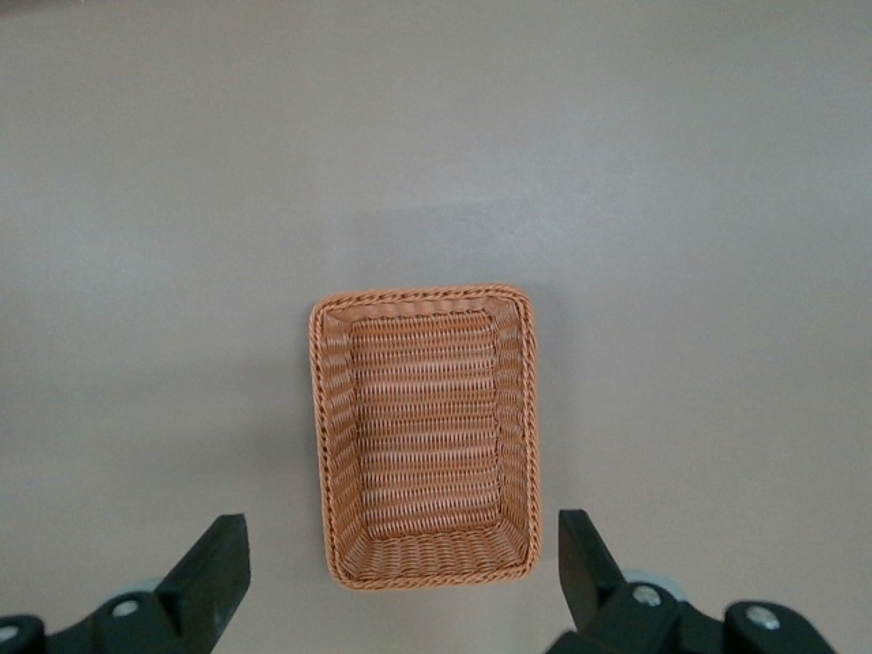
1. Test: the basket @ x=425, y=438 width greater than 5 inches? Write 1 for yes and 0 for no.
1
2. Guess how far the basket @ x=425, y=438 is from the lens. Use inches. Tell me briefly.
25.0 inches, roughly.
